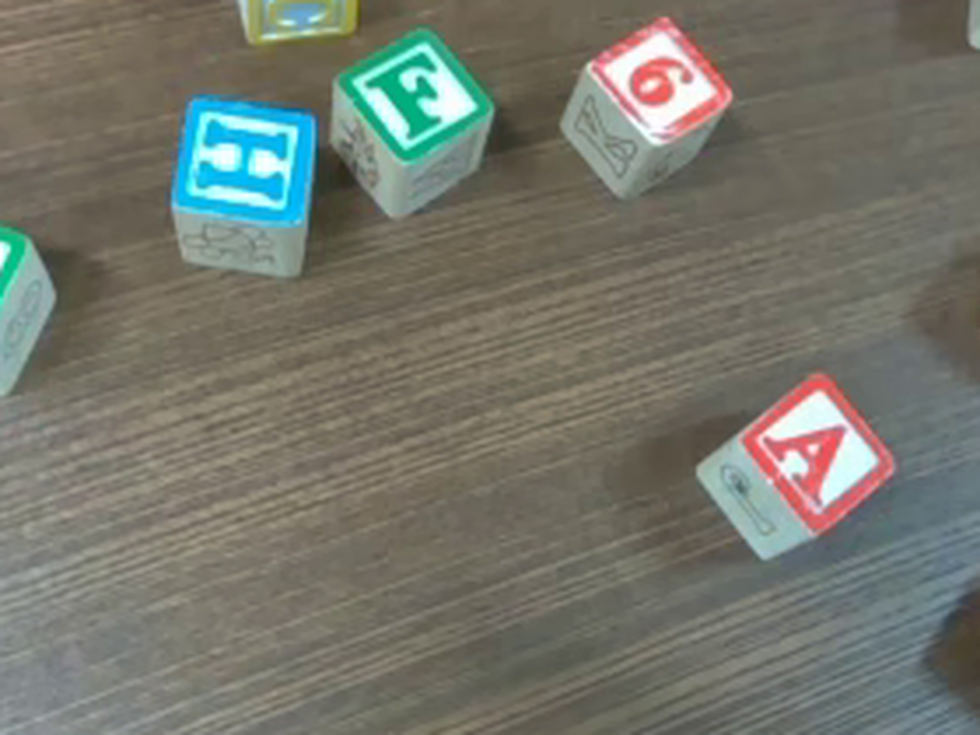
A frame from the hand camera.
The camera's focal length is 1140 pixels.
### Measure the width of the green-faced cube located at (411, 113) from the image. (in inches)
About 1.5 in across.

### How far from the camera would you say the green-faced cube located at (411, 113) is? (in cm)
Looks like 27.9 cm.

